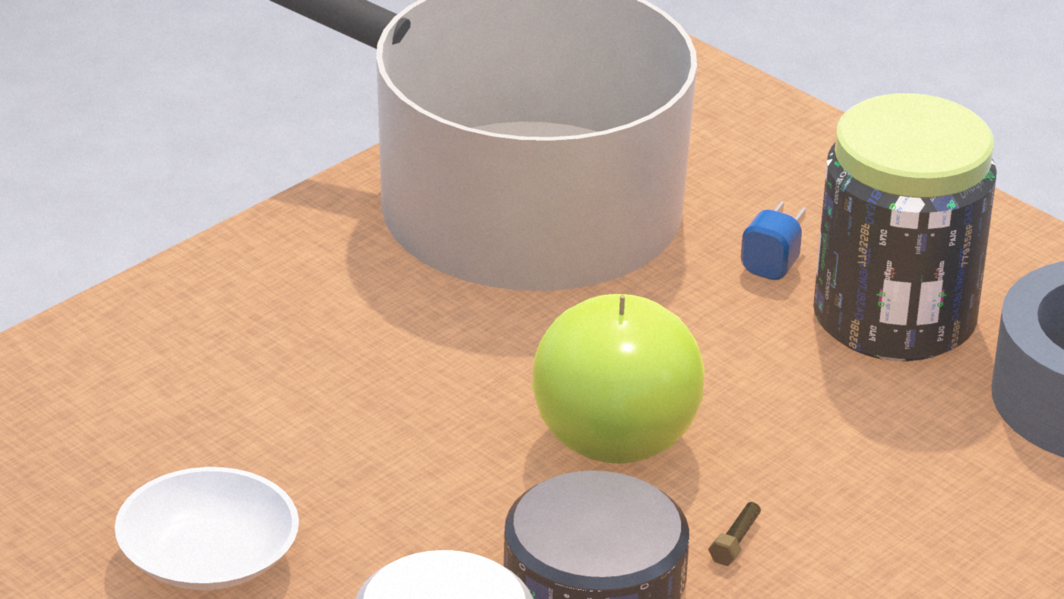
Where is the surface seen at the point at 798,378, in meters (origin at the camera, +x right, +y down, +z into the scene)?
(0.135, 0.040, 1.595)

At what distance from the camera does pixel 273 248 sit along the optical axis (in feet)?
5.509

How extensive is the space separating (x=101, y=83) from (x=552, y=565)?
2250 millimetres

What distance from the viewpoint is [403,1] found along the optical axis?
375.2 centimetres

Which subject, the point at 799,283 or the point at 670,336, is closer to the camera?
the point at 670,336

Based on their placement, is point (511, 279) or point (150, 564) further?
point (511, 279)

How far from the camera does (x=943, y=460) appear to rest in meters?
1.543

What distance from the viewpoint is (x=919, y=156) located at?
155.5 cm

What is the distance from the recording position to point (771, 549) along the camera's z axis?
148.4cm

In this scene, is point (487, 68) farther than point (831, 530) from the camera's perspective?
Yes

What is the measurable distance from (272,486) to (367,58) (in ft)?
7.196

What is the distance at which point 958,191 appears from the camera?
1.553 meters

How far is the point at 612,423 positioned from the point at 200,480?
0.197m

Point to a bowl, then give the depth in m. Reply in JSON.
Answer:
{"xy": [207, 527], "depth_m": 1.479}

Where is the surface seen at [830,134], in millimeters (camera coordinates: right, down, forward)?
(170, -94, 1788)

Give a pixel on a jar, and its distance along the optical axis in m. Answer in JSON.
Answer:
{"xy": [905, 226], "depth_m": 1.556}

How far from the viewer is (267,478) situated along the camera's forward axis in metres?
1.518

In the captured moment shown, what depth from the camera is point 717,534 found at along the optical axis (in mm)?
1492

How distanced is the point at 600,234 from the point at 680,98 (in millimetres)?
82
